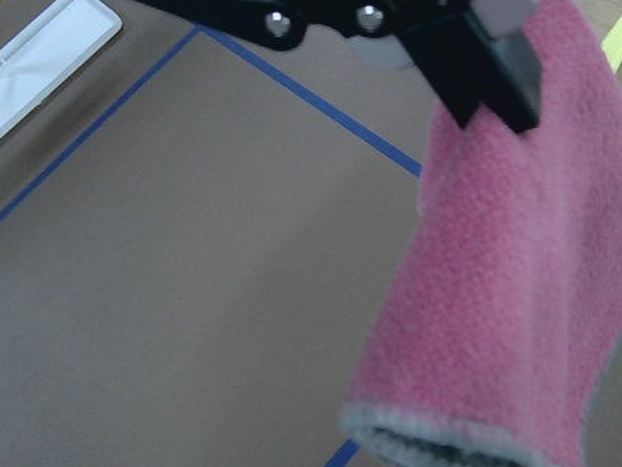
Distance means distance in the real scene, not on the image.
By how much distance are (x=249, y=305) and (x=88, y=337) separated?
141 mm

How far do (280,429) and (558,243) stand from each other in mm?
328

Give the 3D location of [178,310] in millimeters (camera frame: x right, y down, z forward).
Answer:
(-104, 60, 525)

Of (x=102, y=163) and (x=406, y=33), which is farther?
(x=102, y=163)

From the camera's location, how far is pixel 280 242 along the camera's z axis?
519mm

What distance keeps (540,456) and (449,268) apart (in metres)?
0.051

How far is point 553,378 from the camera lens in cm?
17.1

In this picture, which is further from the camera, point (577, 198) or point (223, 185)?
point (223, 185)

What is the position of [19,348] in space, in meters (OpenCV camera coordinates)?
(-0.242, 0.095, 0.563)

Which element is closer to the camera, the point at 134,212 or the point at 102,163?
the point at 134,212

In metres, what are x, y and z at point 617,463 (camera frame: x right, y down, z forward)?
(0.175, 0.131, 0.377)

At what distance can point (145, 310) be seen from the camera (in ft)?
1.757

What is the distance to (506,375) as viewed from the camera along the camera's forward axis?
141 mm

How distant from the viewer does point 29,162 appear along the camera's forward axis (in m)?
0.659

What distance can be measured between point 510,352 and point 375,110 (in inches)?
16.54

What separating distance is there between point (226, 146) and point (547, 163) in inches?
17.58

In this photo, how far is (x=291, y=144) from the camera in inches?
21.90

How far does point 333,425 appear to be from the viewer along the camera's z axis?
44.3 cm

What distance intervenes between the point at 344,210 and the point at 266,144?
0.342 ft

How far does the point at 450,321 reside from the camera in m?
0.141

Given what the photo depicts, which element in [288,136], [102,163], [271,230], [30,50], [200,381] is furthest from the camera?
[30,50]

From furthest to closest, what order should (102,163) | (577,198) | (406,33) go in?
(102,163)
(577,198)
(406,33)

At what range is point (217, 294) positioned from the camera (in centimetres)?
51.8
